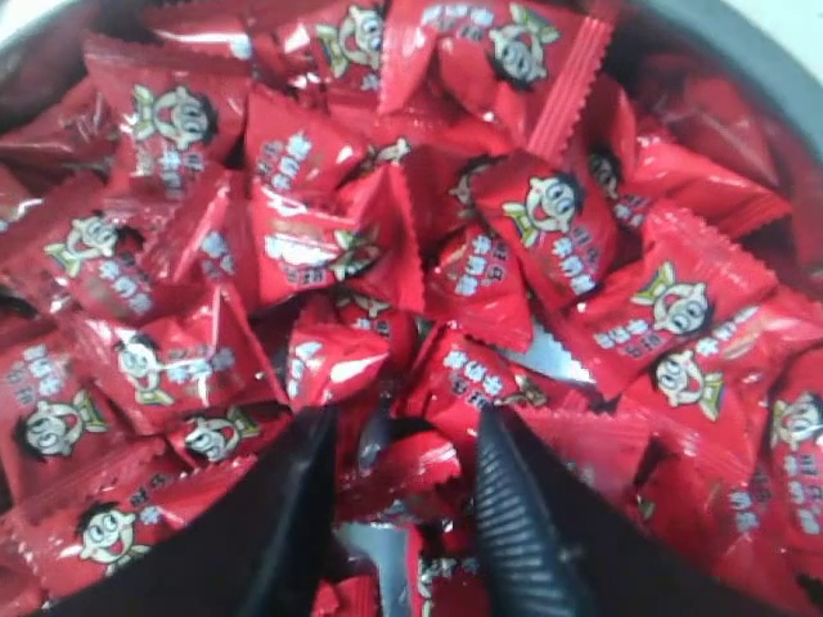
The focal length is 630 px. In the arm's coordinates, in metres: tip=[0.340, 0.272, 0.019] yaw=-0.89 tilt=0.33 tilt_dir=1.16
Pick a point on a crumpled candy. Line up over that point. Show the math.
Crumpled candy: pixel (408, 453)
Where the gripper would land: (413, 435)
Error right in the picture: about 0.000 m
Error up in the picture: about -0.004 m
Picture right, in the arm's axes = (cos(yaw), sin(yaw)) = (cos(-0.89), sin(-0.89)) = (0.629, -0.777)
Picture up, in the arm's axes = (-sin(yaw), cos(yaw)) = (0.777, 0.629)
Move = error right * picture right + error up * picture up = 0.000 * (0.629, -0.777) + (-0.004) * (0.777, 0.629) = (-0.003, -0.003) m
Goal = tip + move = (0.340, 0.272) + (-0.003, -0.003) = (0.337, 0.269) m
Distance to move = sqrt((-0.003)^2 + (-0.003)^2) = 0.004 m
Lined up to begin with (within 0.02 m)? 0.004 < 0.02, so yes
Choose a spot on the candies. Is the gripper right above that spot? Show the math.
Candies: pixel (334, 246)
Where the gripper would land: (413, 435)
Error right in the picture: about -0.015 m
Error up in the picture: about 0.038 m
Picture right, in the arm's axes = (cos(yaw), sin(yaw)) = (cos(-0.89), sin(-0.89)) = (0.629, -0.777)
Picture up, in the arm's axes = (-sin(yaw), cos(yaw)) = (0.777, 0.629)
Move = error right * picture right + error up * picture up = -0.015 * (0.629, -0.777) + 0.038 * (0.777, 0.629) = (0.020, 0.036) m
Goal = tip + move = (0.340, 0.272) + (0.020, 0.036) = (0.360, 0.308) m
Distance to move = sqrt(0.020^2 + 0.036^2) = 0.041 m
Lined up (within 0.02 m)? 0.041 >= 0.02, so no
